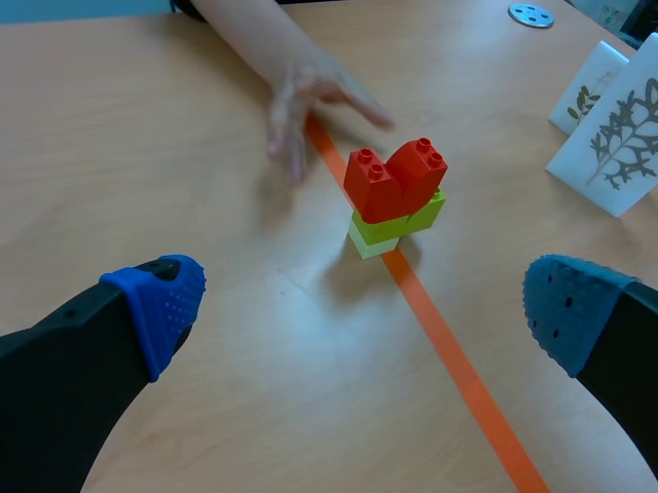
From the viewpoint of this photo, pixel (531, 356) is 31.2 centimetres away.
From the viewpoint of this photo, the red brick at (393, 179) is 26.9 centimetres away.
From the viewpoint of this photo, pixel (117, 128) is 39.3 centimetres away.
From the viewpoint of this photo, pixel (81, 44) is 46.2 centimetres away.
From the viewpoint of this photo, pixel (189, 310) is 10.3 centimetres away.
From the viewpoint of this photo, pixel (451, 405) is 28.3 centimetres away.
